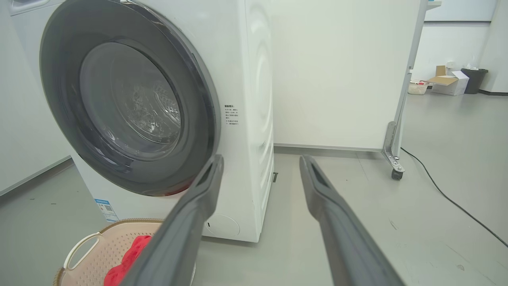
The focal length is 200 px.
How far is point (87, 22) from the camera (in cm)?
34.9
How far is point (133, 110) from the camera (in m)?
0.507
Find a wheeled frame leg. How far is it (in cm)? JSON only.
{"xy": [397, 171], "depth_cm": 87.3}
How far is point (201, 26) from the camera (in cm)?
35.8
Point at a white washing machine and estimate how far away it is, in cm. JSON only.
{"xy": [185, 47], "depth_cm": 34.5}
